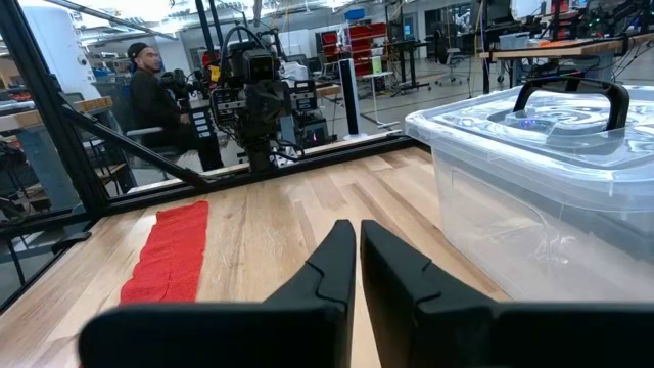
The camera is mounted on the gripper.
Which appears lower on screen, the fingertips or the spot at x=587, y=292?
In the image, the spot at x=587, y=292 appears lower than the fingertips.
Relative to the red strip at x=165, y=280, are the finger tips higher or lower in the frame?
The finger tips are higher in the frame.
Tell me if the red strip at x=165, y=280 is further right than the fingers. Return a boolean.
False
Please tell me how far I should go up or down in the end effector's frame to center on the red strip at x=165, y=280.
Move the gripper 219 millimeters down.
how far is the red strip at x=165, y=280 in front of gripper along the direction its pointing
It's 267 millimeters.
